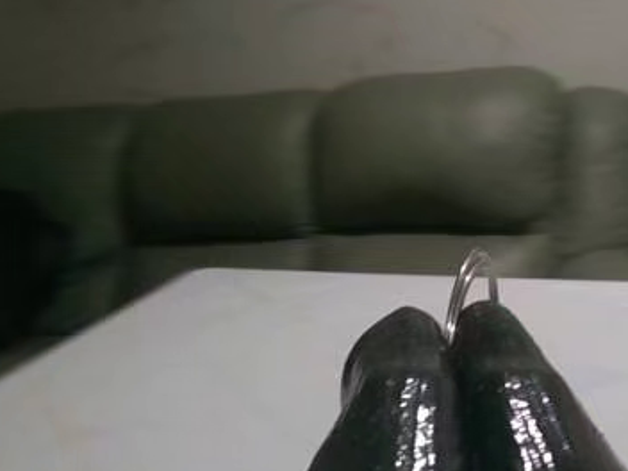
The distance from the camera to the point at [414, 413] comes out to 68mm.
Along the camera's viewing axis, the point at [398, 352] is 80mm out.
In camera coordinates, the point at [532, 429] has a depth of 65mm.
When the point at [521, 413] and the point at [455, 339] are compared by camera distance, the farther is the point at [455, 339].
